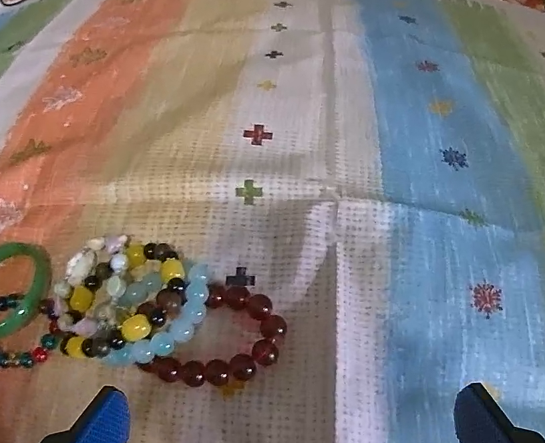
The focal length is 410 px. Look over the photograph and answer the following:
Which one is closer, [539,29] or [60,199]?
[60,199]

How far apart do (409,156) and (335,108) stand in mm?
68

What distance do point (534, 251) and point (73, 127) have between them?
14.08 inches

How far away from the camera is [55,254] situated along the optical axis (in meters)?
0.238

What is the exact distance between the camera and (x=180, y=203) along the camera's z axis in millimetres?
253

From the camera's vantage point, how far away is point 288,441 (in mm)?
167

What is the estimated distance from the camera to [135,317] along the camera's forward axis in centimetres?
18.5

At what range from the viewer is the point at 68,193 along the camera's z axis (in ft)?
0.873

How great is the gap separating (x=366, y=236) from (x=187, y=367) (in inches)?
4.83

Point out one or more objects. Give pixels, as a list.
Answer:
- bead bracelets [140, 312]
- bangle [1, 290]
- dark red bracelet [247, 345]

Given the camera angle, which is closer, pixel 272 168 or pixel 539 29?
pixel 272 168

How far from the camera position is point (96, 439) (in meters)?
0.084

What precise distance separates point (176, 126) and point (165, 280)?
134 millimetres

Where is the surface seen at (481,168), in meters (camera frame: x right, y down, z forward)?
(0.151, -0.043, 0.272)

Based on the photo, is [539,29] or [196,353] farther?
[539,29]

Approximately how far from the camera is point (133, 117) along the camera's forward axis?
12.13 inches

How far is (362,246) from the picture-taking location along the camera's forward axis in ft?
0.754

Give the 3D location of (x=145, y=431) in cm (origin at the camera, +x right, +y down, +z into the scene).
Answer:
(-6.4, 10.0, 17.6)
